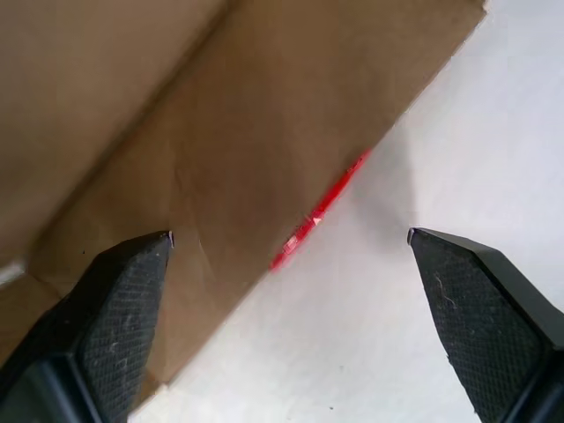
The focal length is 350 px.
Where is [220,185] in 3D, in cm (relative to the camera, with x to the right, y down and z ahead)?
(-1.6, -0.7, 10.3)

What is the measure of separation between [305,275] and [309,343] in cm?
2.5

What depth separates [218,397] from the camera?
11.8 cm

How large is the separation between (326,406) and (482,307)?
0.243ft

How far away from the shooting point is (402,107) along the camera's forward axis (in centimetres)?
10.0

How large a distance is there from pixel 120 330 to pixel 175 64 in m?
0.070

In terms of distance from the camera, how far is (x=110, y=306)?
63 mm

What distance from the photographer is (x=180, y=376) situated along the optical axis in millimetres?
114

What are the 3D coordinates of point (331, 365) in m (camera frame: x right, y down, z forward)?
(0.018, 0.052, 0.118)

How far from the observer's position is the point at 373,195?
10.6cm

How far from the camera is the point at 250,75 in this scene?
10.0cm

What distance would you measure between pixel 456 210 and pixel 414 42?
2.00 inches

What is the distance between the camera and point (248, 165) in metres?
0.102

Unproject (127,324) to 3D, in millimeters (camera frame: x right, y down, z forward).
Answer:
(-30, 23, 69)

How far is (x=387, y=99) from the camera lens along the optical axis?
0.101 meters

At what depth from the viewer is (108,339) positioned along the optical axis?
0.203 ft

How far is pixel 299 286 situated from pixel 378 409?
0.052m
